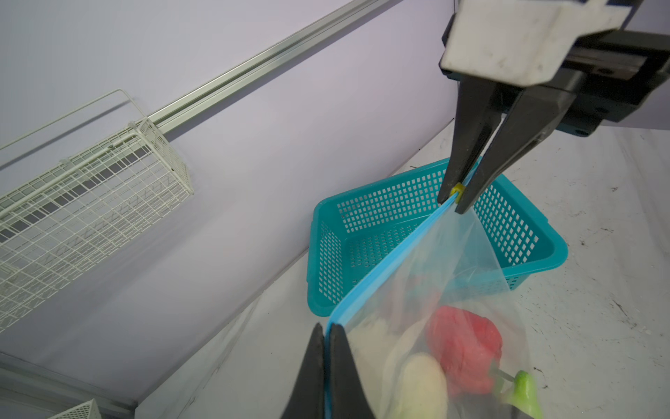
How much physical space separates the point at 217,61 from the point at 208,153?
0.144 m

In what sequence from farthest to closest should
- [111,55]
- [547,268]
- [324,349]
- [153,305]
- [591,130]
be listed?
[153,305] > [111,55] > [547,268] > [591,130] > [324,349]

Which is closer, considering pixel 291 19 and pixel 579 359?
pixel 579 359

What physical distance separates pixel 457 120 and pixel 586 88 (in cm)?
6.0

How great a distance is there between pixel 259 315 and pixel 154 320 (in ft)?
0.685

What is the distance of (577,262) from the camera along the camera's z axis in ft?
1.185

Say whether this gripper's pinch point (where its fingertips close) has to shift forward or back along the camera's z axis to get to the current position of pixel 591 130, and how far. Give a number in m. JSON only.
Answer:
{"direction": "forward", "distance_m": 0.049}

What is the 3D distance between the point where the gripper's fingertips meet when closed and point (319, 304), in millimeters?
289

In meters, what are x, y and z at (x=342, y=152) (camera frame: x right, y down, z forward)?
(0.035, -0.127, 0.596)

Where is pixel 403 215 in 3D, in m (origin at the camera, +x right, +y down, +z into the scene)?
(0.169, 0.019, 0.536)

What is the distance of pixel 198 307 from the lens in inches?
20.66

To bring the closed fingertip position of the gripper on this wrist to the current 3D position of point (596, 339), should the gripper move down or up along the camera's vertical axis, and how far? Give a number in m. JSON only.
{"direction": "down", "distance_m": 0.105}

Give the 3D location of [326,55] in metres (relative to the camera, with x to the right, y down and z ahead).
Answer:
(-0.006, -0.294, 0.493)

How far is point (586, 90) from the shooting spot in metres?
0.124

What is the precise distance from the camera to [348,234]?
56.9cm

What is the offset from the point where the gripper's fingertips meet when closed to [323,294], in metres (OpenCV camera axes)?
(-0.009, 0.089, 0.305)

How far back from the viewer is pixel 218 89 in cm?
39.6

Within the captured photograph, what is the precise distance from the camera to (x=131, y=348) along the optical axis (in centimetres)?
47.6

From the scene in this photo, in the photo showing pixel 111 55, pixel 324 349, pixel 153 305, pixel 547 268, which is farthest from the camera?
pixel 153 305

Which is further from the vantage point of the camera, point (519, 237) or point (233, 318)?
point (233, 318)

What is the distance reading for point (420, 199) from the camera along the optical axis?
20.34 inches

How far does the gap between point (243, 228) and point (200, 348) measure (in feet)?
0.947

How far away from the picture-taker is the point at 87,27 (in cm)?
29.9

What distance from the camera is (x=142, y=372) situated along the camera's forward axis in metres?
0.503

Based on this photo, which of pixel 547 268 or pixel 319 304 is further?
pixel 319 304

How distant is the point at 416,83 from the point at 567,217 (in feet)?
1.491

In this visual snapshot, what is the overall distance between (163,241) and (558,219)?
2.371 ft
